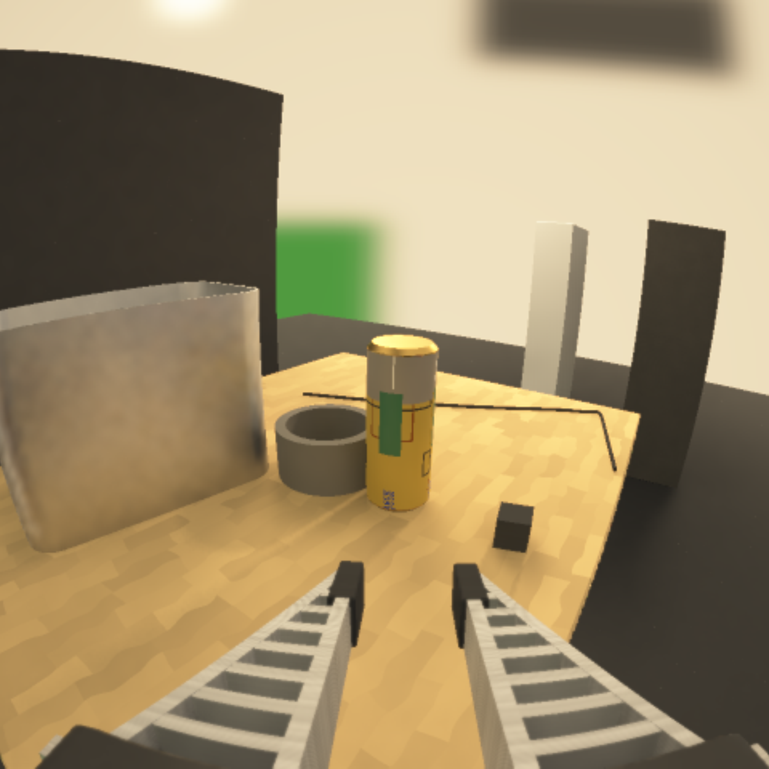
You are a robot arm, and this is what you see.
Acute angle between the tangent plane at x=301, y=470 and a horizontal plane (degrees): 90
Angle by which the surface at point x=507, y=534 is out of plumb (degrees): 0
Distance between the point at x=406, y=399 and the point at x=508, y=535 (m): 0.122
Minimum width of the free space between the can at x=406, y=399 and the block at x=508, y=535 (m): 0.063
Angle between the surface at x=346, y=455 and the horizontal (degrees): 90
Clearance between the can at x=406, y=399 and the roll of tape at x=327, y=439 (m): 0.004
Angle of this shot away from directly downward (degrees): 72
